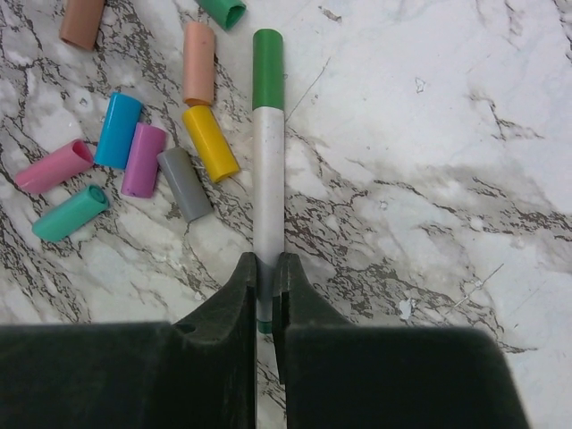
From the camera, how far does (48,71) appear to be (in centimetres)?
15.2

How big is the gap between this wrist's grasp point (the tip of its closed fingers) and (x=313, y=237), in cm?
2.0

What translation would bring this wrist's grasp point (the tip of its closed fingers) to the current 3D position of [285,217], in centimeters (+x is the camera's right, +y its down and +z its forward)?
(0.6, -1.8, 0.2)

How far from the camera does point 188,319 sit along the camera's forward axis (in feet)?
0.26

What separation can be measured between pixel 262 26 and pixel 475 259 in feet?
0.43

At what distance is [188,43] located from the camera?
0.453 ft

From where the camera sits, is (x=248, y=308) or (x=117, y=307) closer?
(x=248, y=308)

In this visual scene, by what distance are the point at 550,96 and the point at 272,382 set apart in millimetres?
157

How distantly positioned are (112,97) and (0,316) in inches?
4.62

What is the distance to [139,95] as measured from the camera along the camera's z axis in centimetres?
15.1

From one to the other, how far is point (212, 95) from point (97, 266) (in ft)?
0.30

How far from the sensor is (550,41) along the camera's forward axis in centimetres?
13.9

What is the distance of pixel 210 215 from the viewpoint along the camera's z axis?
15.4 cm

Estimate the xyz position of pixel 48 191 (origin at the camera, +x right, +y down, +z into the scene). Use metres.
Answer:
(-0.108, -0.011, 0.157)

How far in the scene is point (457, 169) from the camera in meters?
0.14

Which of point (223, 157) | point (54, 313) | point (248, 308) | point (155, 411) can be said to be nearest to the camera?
point (155, 411)

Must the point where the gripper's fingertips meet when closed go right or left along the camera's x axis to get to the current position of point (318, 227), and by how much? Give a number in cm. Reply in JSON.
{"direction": "right", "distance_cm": 2.0}

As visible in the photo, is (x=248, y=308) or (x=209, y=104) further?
(x=209, y=104)

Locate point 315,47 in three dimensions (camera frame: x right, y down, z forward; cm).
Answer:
(1.1, -6.9, 14.5)

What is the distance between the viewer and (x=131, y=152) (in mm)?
143

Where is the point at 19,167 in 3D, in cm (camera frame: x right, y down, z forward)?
(-12.1, -2.2, 15.7)

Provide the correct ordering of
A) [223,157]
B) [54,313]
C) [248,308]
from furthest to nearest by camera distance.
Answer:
[54,313] → [223,157] → [248,308]

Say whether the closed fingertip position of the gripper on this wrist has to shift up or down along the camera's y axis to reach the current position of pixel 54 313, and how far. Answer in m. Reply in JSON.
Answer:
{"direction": "down", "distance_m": 0.027}

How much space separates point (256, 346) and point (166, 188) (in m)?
0.09

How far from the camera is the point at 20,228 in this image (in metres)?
0.16

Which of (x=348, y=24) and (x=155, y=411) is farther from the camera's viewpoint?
(x=348, y=24)

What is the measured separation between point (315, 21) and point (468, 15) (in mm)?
61
